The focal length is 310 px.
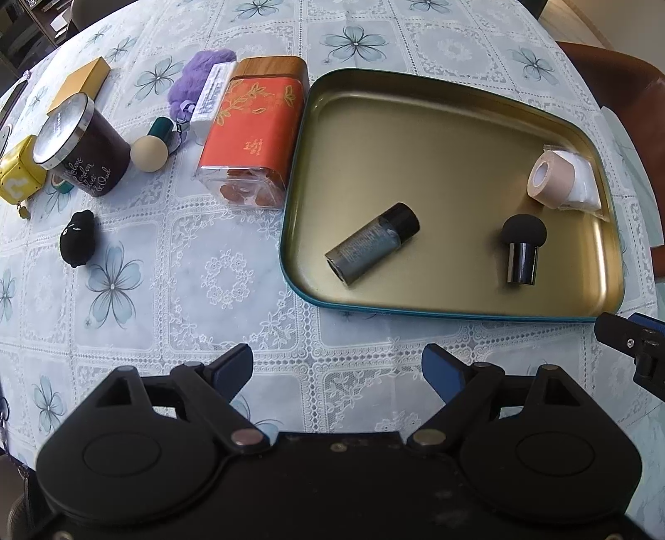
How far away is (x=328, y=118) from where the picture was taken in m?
0.259

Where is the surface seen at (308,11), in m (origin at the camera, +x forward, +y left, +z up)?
(0.308, 0.043, 0.358)

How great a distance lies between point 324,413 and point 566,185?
0.272 metres

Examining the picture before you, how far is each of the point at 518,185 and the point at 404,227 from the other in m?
0.136

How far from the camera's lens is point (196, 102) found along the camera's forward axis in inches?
9.40

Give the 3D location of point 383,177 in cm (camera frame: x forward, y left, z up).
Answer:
(24.9, -3.7, 8.1)

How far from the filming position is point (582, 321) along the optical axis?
0.681ft

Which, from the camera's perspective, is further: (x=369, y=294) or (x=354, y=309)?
(x=369, y=294)

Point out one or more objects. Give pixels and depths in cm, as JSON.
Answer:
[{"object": "tray", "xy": [416, 125], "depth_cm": 25.8}, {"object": "table", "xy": [166, 266], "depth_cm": 24.0}]

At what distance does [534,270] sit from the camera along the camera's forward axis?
0.214 metres

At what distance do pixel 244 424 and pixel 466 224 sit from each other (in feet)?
0.756

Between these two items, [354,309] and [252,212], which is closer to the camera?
[354,309]

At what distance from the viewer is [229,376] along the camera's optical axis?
115mm

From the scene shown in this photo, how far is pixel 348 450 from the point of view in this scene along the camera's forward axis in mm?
57

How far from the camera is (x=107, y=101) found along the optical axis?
0.286 meters

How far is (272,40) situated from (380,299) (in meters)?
0.329

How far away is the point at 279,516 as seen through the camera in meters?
0.039
